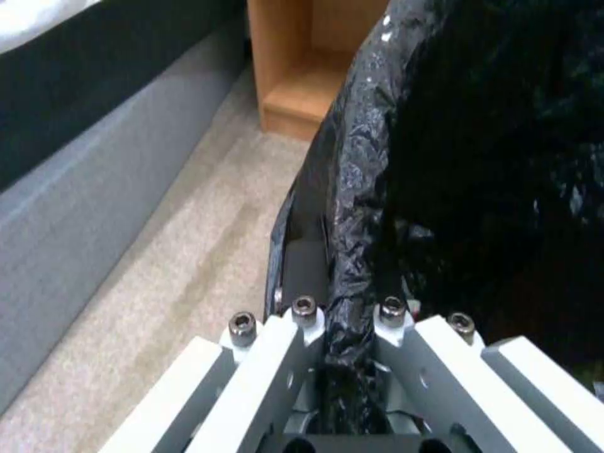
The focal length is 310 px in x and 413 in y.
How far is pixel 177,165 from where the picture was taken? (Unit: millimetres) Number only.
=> 707
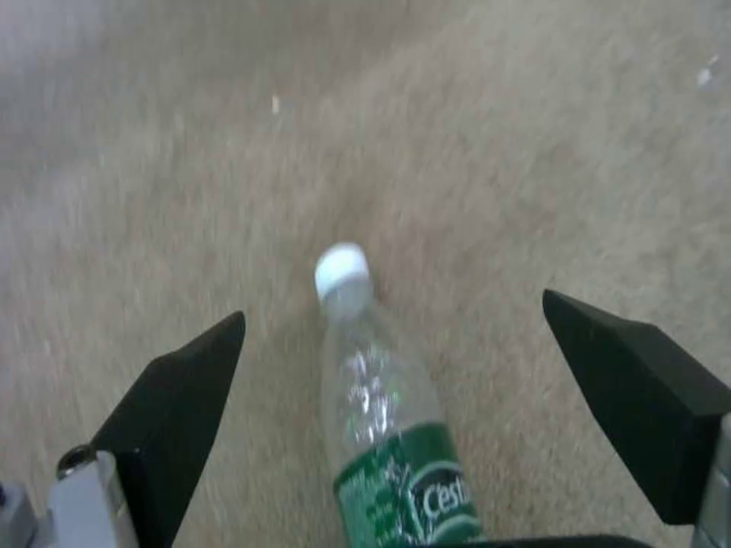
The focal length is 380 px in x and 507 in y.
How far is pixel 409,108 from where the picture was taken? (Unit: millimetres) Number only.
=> 304
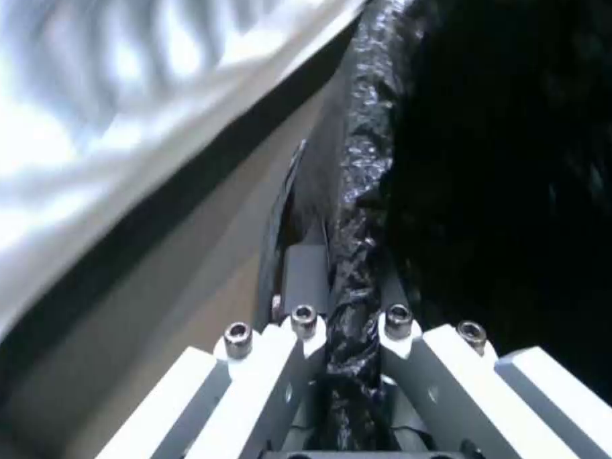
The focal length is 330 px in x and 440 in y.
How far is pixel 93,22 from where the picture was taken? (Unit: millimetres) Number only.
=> 304
